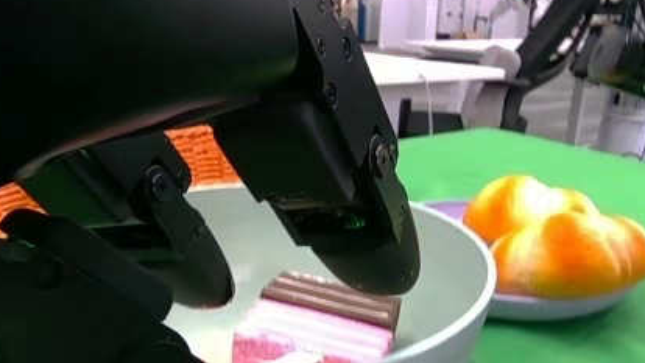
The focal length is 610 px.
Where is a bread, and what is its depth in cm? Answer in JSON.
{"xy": [569, 254], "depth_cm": 35.5}
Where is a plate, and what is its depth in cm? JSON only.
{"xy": [507, 307], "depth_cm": 37.3}
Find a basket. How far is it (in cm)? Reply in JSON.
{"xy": [195, 144], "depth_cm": 53.1}
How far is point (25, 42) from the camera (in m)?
0.069
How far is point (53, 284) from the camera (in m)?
0.096
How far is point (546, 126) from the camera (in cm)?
325.6
